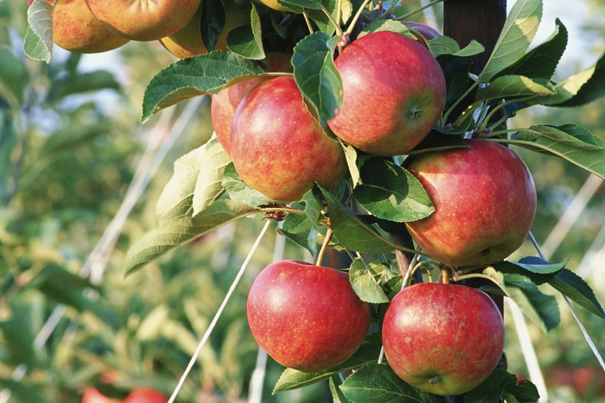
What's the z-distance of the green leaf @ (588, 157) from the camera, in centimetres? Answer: about 62.2 centimetres
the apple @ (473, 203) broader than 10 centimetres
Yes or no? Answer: no
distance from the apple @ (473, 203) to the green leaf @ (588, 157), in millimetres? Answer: about 74 millimetres
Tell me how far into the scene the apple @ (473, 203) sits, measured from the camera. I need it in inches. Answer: about 24.1 inches
